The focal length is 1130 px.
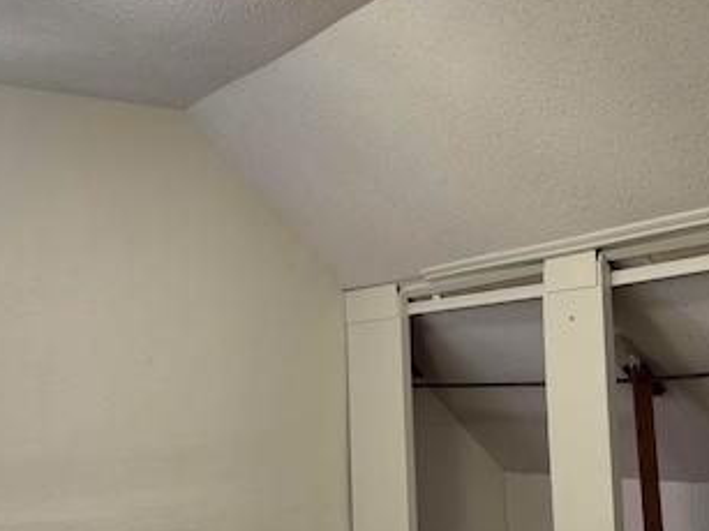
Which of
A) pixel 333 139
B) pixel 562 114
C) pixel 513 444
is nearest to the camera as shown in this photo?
pixel 562 114

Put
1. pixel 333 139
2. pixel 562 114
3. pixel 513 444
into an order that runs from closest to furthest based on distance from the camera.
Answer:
pixel 562 114
pixel 333 139
pixel 513 444

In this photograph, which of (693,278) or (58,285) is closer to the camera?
(693,278)

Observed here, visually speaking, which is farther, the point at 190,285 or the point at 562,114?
the point at 190,285

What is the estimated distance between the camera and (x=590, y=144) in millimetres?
3598

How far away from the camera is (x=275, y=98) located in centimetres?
444

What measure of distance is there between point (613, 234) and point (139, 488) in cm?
217

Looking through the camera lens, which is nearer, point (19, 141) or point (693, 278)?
point (693, 278)

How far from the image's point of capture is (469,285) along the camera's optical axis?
4.58 metres

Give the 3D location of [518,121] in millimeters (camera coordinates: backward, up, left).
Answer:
(-3709, 466, -530)

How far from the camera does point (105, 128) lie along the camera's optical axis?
4708 mm

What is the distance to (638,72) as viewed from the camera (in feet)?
10.8

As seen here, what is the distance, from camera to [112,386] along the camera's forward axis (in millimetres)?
4604

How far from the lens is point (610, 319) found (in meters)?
3.92

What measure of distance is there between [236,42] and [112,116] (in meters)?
0.90

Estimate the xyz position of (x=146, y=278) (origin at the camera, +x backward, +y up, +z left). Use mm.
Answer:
(-4747, -54, 879)

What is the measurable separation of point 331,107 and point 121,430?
158 centimetres

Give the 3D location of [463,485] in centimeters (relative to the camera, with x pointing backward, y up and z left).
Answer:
(-540, -106, -52)

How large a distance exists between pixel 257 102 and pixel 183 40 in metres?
0.58

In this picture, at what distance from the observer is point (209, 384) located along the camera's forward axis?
4.83 m

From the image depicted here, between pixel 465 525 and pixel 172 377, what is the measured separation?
164 cm

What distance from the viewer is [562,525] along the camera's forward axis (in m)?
4.06

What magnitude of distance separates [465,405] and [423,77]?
194 cm
